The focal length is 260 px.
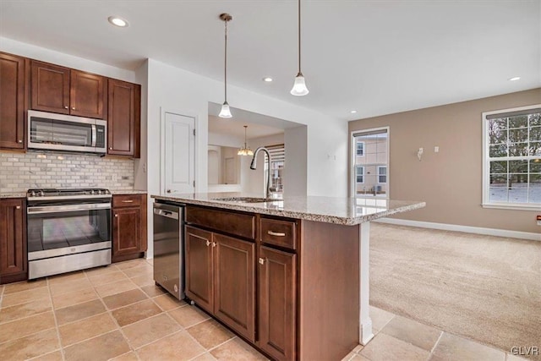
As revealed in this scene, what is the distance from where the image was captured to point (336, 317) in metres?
1.47

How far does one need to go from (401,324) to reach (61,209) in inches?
133

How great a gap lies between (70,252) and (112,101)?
6.20 feet

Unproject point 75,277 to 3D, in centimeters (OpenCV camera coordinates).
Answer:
(-211, 105, 283)

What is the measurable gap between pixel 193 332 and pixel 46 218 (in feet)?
7.05

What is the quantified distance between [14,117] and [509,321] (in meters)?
4.90

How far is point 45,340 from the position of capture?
1.69m

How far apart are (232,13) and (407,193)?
5293 mm

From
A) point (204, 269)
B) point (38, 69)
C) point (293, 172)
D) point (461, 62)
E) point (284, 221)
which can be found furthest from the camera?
point (293, 172)

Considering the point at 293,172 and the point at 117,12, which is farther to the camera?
the point at 293,172

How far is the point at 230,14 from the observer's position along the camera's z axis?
8.32 feet

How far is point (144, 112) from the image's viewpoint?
3.49 meters

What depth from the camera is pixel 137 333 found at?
177 centimetres

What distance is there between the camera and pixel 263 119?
5.34 metres

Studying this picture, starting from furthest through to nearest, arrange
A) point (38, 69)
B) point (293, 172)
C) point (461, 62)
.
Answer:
point (293, 172) → point (461, 62) → point (38, 69)

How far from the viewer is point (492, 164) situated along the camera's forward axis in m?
4.95

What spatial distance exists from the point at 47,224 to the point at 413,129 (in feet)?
21.7

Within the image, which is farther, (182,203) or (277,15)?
(277,15)

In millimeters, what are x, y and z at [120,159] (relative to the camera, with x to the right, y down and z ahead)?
(-2146, -302, 3727)

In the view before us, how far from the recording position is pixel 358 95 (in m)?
4.99

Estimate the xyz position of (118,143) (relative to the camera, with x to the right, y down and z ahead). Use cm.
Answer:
(-200, -49, 343)

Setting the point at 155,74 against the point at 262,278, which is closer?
the point at 262,278

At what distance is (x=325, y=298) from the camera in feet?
4.57
